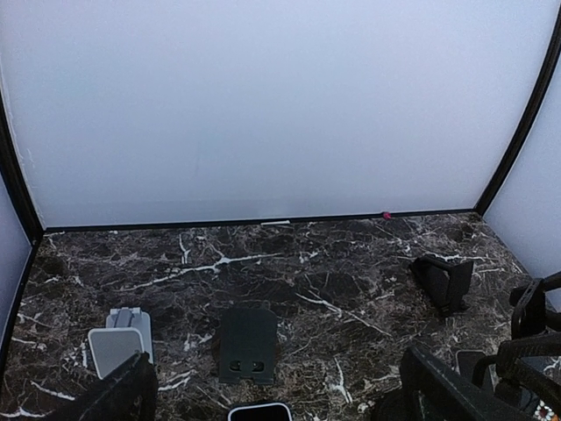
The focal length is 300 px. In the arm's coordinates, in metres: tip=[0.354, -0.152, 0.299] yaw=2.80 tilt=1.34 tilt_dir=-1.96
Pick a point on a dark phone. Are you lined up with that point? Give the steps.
Dark phone: at (267, 411)
Spot straight below the gripper: below the picture
Gap right in the picture ≈ 0.033 m
Gap up in the picture ≈ 0.059 m
Picture right, in the arm's axes = (cos(yaw), sin(yaw)) = (cos(2.80), sin(2.80)) = (-0.942, 0.335)
Picture up, in the arm's axes = (-sin(yaw), cos(yaw)) = (-0.335, -0.942)
Move = gap right · picture right + gap up · picture up = 0.033 · (-0.942, 0.335) + 0.059 · (-0.335, -0.942) = (-0.051, -0.045) m
New position = tip + move = (0.354, -0.152) + (-0.051, -0.045) = (0.303, -0.197) m
Distance to move = √((-0.051)² + (-0.045)²) = 0.068 m
Lined up (within 0.02 m)? 0.068 ≥ 0.02, so no
